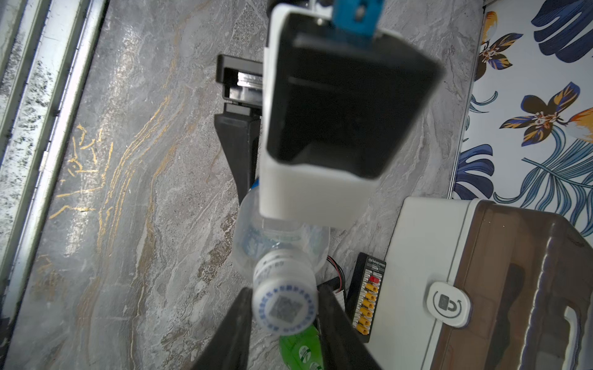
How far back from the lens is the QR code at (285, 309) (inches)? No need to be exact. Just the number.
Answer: 3
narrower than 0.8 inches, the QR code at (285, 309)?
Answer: Yes.
